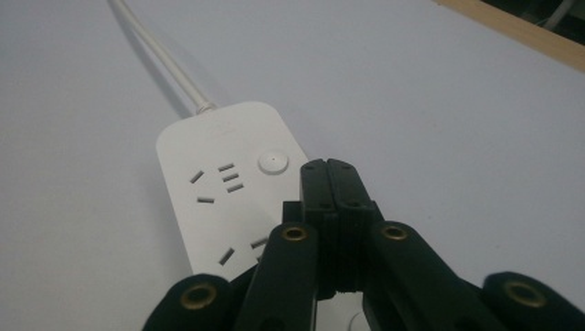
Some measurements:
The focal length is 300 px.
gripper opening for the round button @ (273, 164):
1.4 cm
